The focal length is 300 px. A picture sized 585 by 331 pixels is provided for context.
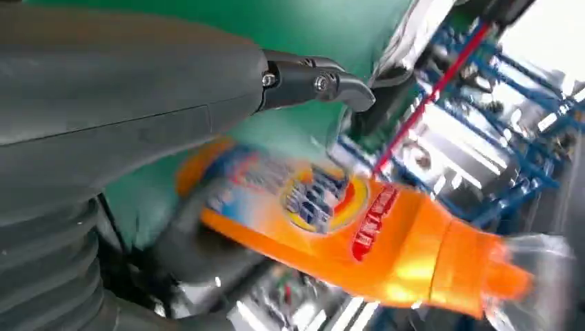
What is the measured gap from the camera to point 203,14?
0.33 meters

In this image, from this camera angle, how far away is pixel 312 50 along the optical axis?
55.4 cm

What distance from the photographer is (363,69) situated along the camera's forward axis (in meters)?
0.84

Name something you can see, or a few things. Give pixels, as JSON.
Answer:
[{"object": "bottle", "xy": [345, 227]}]

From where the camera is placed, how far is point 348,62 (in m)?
0.72
